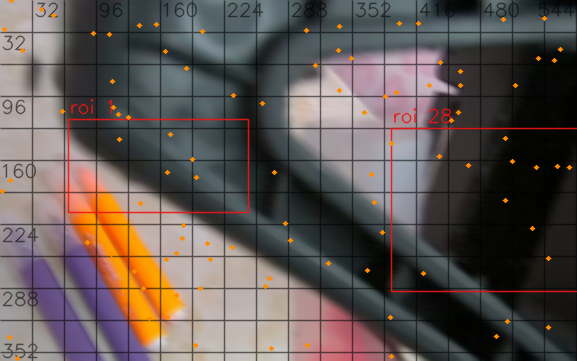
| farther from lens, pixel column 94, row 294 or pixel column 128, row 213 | Pixel column 128, row 213 |
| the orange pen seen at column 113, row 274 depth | 302 millimeters |
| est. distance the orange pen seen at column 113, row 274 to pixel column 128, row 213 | 59 millimeters |
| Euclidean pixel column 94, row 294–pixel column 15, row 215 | 70 millimeters |
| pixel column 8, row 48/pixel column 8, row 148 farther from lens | Pixel column 8, row 48 |
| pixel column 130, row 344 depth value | 281 millimeters |
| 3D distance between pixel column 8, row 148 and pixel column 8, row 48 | 92 millimeters |
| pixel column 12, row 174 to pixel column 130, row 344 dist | 134 millimeters |
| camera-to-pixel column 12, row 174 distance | 321 millimeters |
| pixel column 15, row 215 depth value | 305 millimeters |
